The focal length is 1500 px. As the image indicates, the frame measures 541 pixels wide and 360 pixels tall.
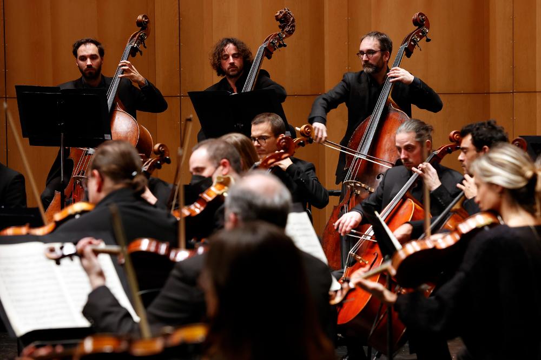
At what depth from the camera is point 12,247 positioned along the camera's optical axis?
4215 millimetres

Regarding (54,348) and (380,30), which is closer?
(54,348)

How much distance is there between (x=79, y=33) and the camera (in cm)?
1231

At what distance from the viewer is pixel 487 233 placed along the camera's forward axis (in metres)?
4.12

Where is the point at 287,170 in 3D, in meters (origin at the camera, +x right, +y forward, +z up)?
(0.09, 7.65, 0.05)

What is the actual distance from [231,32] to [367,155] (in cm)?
429

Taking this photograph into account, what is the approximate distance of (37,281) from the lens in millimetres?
4152

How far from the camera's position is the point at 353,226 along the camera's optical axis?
23.0 ft

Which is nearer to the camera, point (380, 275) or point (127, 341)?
point (127, 341)

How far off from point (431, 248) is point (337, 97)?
5125mm

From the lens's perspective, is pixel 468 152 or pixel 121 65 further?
pixel 121 65

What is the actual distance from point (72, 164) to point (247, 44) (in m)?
3.78

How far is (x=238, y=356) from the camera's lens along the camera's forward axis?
8.64 ft

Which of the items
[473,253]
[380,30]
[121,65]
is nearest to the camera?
[473,253]

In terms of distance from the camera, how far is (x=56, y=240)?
14.2 ft

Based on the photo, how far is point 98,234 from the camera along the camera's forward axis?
440cm

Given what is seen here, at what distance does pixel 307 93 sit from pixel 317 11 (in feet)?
2.26

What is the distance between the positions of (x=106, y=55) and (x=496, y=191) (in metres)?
8.49

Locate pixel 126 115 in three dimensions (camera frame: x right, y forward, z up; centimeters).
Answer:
(-83, 869, 37)

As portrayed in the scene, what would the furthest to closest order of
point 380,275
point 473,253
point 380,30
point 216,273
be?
point 380,30 > point 380,275 > point 473,253 > point 216,273

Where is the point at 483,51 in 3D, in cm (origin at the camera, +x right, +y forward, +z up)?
(175, 1237, 106)

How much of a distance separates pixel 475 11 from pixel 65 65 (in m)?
3.38

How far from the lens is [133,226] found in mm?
4812
